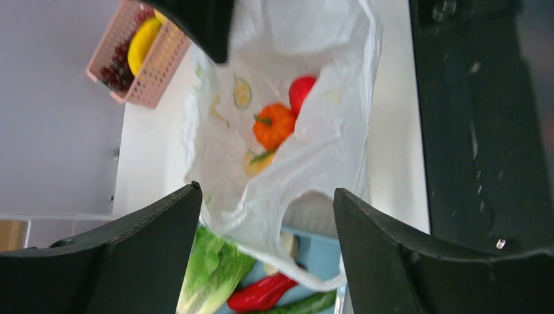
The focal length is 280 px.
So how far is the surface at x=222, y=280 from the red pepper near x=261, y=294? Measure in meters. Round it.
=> My estimate is 0.07 meters.
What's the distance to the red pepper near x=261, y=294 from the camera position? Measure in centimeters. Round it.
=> 44 centimeters.
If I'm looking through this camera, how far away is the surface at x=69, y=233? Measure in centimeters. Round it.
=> The surface at x=69, y=233 sits about 63 centimeters away.
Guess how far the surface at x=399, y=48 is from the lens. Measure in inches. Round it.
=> Its depth is about 18 inches.
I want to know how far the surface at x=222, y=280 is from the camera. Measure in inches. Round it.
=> Approximately 17 inches.
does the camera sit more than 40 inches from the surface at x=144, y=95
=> No
